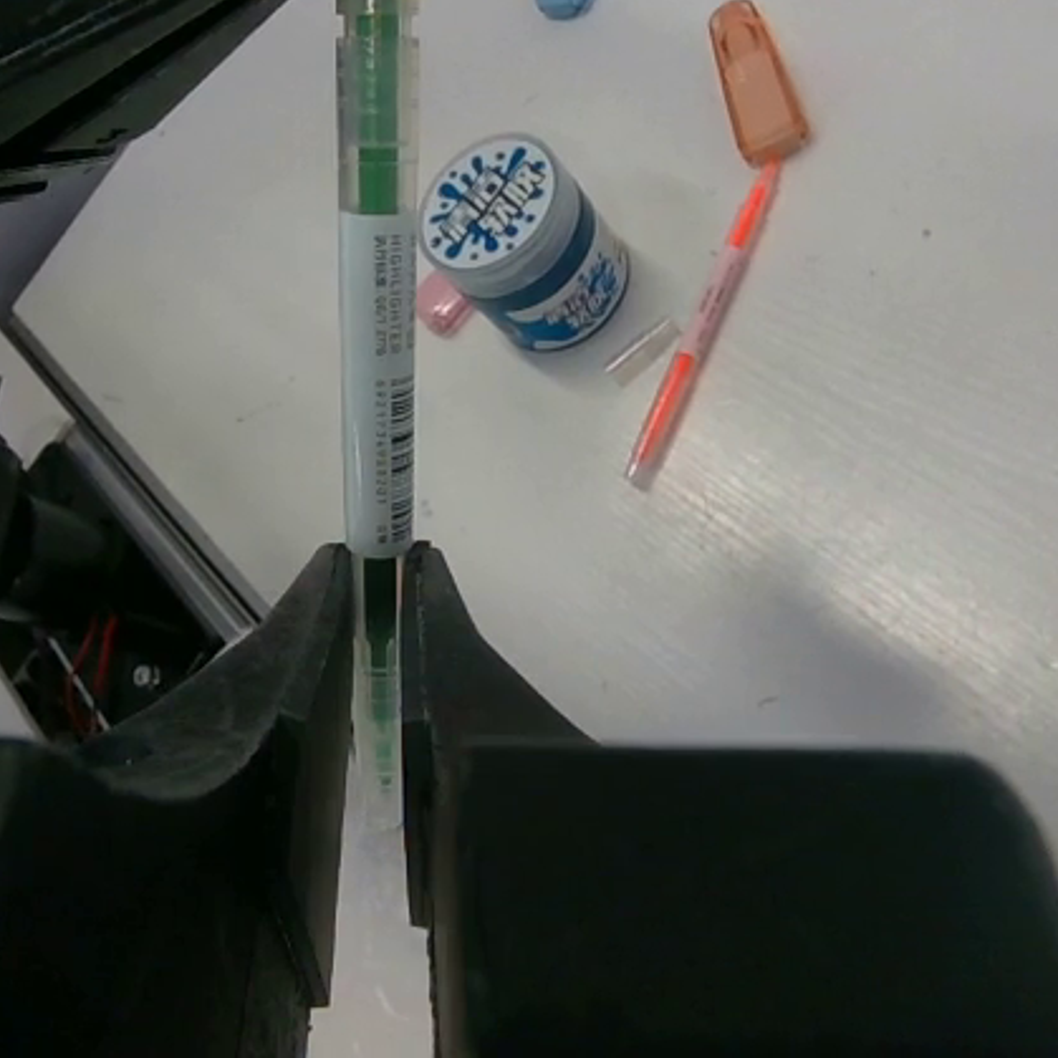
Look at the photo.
Could you tell me the width of the orange capsule?
2.4 cm
Need depth of the pen at x=667, y=407 from the camera.
a) 38.6 cm
b) 18.2 cm
a) 38.6 cm
How far off is the orange capsule from whoever took this picture?
a) 12.0 cm
b) 40.1 cm
c) 21.9 cm
d) 6.5 cm
b) 40.1 cm
Estimate how far the orange capsule at x=763, y=104 lies from the pen at x=667, y=407 in the physical scene.
a) 13.2 cm
b) 28.6 cm
c) 6.1 cm
d) 2.8 cm
a) 13.2 cm
